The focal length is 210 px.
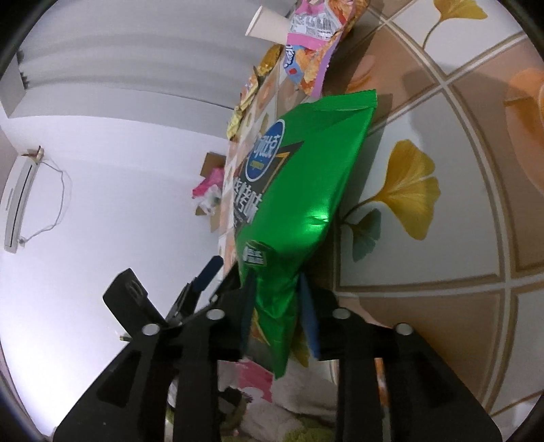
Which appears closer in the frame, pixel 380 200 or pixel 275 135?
pixel 380 200

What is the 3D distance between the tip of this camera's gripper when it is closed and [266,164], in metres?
0.079

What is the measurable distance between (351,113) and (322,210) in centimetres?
6.0

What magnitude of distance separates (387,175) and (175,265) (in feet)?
5.072

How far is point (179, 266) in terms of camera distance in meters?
1.400

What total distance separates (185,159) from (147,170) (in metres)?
0.368

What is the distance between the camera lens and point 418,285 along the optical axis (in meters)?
0.085

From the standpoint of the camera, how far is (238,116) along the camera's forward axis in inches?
19.62

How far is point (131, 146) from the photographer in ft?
3.585

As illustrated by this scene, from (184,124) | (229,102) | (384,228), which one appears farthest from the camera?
(229,102)

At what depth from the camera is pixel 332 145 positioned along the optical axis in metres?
0.105

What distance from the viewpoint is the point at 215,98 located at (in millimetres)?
1171

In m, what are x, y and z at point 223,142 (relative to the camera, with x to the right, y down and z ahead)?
(-0.338, -0.516, 1.217)

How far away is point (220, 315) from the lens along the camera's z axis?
72 mm

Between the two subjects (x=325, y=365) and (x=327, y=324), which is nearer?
(x=327, y=324)

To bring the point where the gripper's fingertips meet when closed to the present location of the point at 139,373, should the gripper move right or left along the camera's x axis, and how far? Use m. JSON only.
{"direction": "left", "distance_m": 0.043}

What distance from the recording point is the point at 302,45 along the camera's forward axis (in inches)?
6.98

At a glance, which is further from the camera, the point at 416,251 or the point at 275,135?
the point at 275,135

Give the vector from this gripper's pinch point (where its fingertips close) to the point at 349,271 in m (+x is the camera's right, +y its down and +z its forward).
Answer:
(0.047, -0.006, 0.002)

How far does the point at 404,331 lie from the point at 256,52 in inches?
50.61

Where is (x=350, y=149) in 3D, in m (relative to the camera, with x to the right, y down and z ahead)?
(0.037, -0.039, 0.098)

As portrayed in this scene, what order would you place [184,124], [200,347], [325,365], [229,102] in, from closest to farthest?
1. [200,347]
2. [325,365]
3. [184,124]
4. [229,102]

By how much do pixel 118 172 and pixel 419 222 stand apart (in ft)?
5.882

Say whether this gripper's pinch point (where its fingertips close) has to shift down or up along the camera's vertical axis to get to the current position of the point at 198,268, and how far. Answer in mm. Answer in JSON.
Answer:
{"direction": "down", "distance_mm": 286}

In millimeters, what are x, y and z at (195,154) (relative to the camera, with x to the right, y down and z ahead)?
(-556, -478, 1287)

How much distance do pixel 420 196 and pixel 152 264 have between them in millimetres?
1589

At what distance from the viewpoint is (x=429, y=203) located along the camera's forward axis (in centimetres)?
8.6
